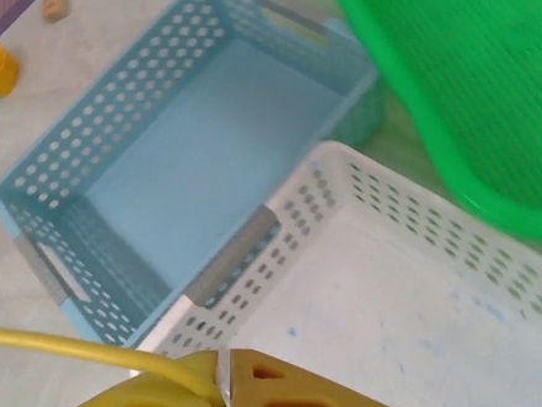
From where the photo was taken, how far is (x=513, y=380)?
31.9 centimetres

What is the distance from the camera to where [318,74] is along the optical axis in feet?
1.462

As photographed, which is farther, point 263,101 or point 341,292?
point 263,101

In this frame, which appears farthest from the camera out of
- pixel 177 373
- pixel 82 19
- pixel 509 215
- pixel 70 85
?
pixel 82 19

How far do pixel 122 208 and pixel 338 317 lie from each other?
22.6 centimetres

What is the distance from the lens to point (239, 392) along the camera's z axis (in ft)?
0.237

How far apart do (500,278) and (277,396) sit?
292 millimetres

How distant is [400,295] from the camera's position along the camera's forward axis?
1.169 ft

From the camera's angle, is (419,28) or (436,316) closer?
(436,316)

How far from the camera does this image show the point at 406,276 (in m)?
0.361

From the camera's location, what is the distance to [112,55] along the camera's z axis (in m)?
0.543

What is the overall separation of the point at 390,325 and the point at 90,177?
306 millimetres

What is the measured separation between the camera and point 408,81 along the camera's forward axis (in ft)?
0.946

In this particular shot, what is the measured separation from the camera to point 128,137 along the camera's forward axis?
0.469 metres

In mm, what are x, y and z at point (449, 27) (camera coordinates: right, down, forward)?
(152, -151, 428)

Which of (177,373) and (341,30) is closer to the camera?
(177,373)

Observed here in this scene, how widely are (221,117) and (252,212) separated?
169 mm

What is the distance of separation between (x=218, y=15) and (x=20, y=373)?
1.257ft

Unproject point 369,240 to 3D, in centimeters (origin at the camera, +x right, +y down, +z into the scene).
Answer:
(7.4, 2.8, 37.8)

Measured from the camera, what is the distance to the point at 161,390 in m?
0.073

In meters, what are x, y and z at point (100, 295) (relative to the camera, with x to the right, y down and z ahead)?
(-0.131, 0.071, 0.360)

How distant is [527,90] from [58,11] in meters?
0.537

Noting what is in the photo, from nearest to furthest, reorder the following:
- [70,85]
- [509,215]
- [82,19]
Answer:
1. [509,215]
2. [70,85]
3. [82,19]
